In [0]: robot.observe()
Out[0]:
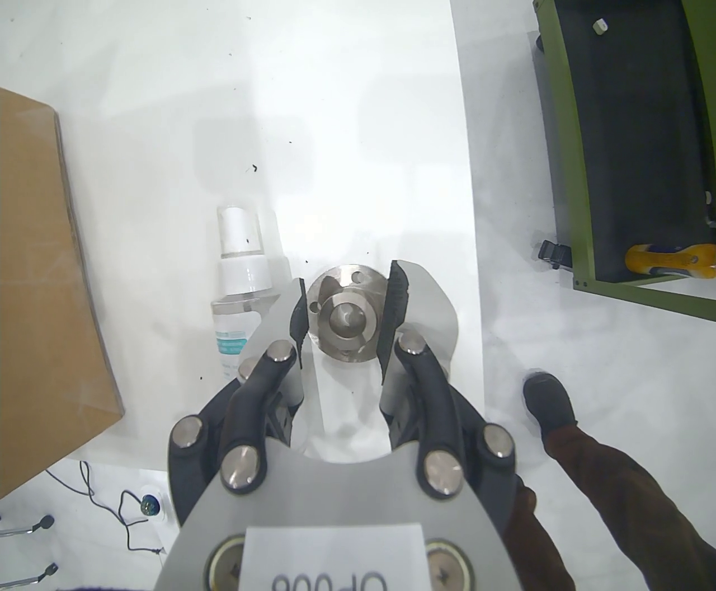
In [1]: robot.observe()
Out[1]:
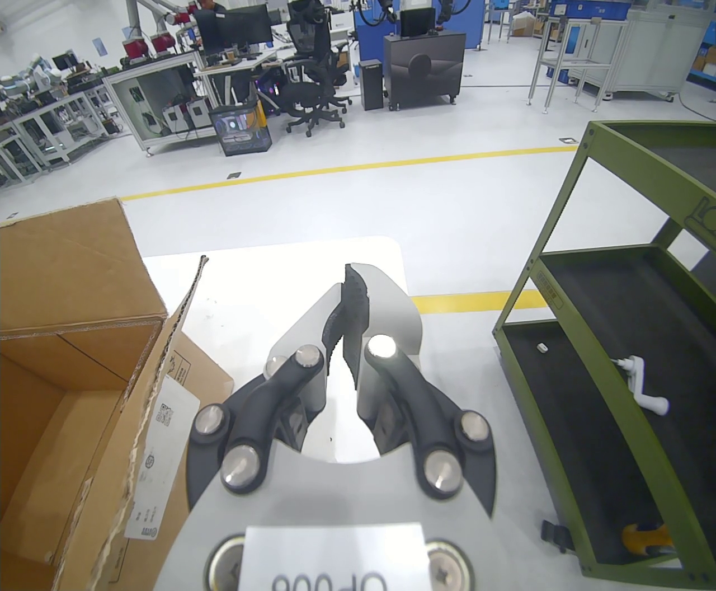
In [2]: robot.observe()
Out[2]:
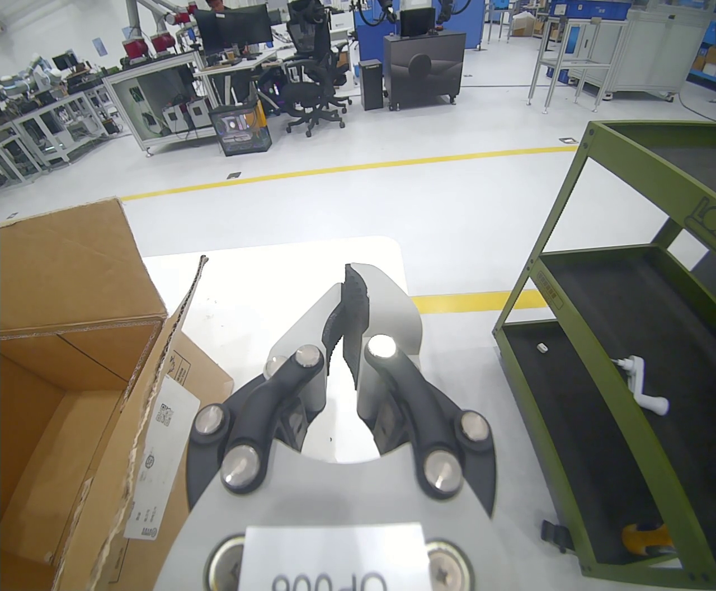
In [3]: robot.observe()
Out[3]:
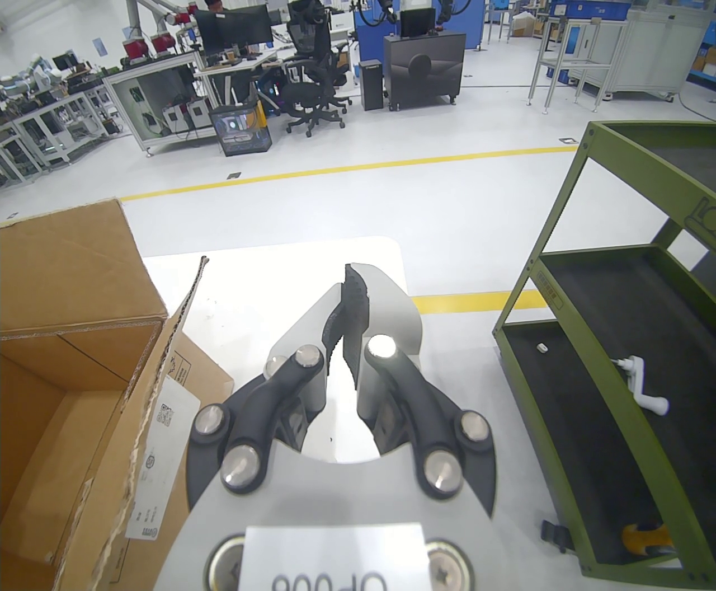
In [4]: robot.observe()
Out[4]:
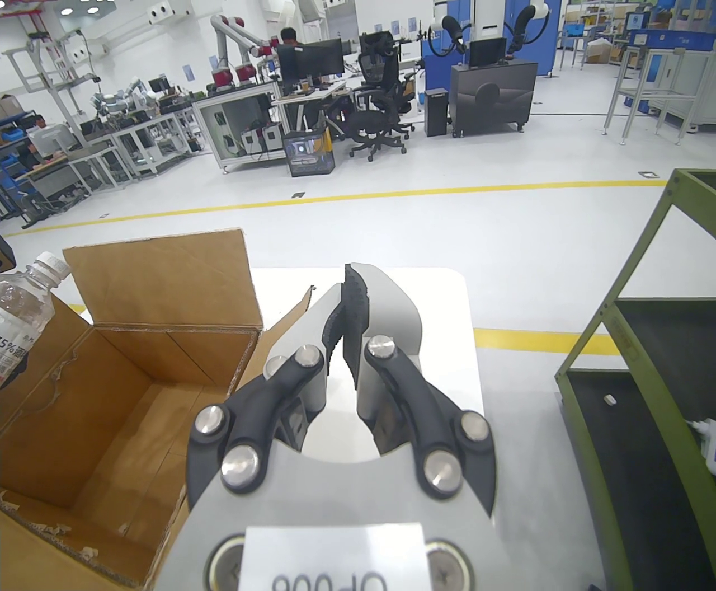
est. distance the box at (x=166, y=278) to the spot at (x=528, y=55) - 671.0 cm
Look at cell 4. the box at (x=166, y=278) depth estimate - 33.1 cm
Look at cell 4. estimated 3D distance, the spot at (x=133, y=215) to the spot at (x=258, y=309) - 380.2 cm
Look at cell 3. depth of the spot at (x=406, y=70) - 278.0 cm
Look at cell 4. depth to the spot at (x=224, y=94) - 302.4 cm
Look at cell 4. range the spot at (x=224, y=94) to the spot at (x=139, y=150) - 225.9 cm
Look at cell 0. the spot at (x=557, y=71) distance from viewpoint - 50.7 cm
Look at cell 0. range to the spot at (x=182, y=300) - 46.0 cm
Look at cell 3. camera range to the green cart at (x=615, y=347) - 52.5 cm
